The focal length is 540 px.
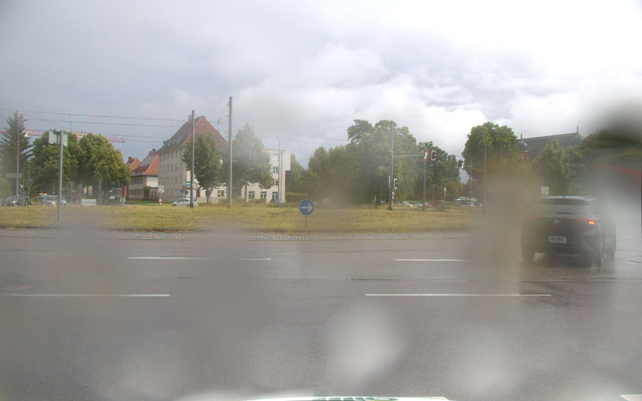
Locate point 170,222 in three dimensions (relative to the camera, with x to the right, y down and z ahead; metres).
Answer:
(-6.07, 0.92, 20.95)

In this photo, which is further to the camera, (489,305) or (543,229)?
(543,229)

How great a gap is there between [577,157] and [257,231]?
1998 inches

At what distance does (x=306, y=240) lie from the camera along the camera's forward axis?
16975 millimetres

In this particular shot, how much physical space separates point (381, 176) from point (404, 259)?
6410 cm

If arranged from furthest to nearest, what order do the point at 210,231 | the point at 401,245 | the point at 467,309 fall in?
1. the point at 210,231
2. the point at 401,245
3. the point at 467,309

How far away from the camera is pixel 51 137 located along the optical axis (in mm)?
18899

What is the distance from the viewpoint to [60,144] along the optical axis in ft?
63.1

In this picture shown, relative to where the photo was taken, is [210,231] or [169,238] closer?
[169,238]

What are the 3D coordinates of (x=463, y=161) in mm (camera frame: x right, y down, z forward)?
(16697, -4124, 65518)

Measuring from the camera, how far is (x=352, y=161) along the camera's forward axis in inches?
3084

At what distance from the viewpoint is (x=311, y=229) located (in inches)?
771

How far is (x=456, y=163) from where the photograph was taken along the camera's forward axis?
6431cm

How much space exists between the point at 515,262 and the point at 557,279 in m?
2.33

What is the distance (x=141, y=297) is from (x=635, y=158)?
69.4m

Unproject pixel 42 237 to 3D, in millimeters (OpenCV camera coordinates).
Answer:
(-8534, 1143, 16229)

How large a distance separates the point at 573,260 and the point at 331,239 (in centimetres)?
755

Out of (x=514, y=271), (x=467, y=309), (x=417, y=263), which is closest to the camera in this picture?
(x=467, y=309)

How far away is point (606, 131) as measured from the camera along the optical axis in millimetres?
60403

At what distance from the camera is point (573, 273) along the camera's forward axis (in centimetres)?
1186

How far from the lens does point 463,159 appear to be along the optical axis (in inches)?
2578

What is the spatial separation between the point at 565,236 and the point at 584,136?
55817mm
